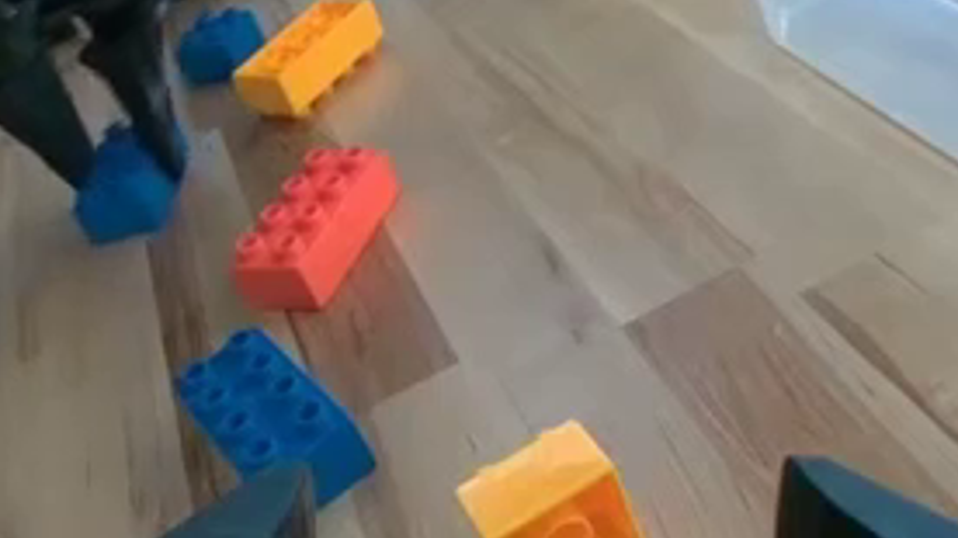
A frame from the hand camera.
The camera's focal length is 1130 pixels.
Question: If you removed whichever of the red-orange block @ (303, 244) or the small orange block @ (550, 505) is further left in the image, which would remain?
Answer: the small orange block

Question: To shrink the gap between the small orange block @ (550, 505) and the red-orange block @ (303, 244), which way in the picture should the small orange block @ (550, 505) be slid, left or right?
Answer: left

Question: If this image were a map with north pointing down, which of the blue block @ (272, 418) or the red-orange block @ (303, 244) would lie further north?
Answer: the blue block

Question: Suppose scene points in front of the lens get negative z values. Which object's z is the minimum of the two, the small orange block @ (550, 505) or the red-orange block @ (303, 244)?
Answer: the red-orange block

Question: Suppose scene points in front of the lens get negative z values. Which object's z is the minimum of the two, the red-orange block @ (303, 244) or the small orange block @ (550, 505)?
Answer: the red-orange block

